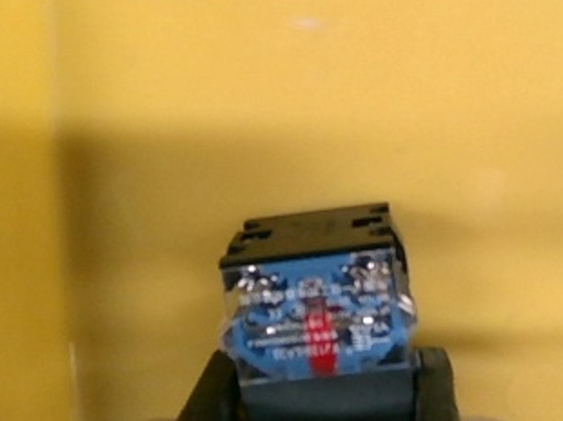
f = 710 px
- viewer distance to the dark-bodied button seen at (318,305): 5.2 in
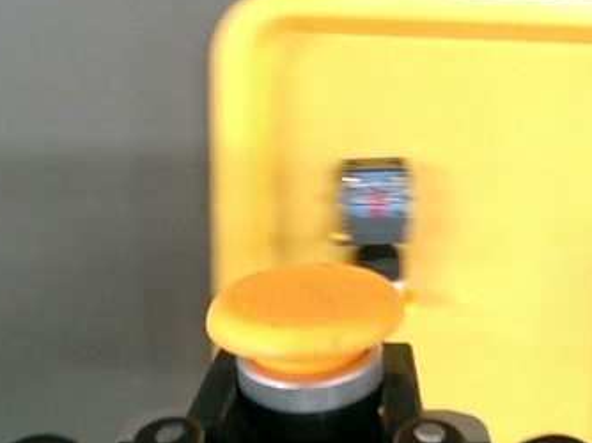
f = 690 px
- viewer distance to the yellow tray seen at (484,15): 12.1 in
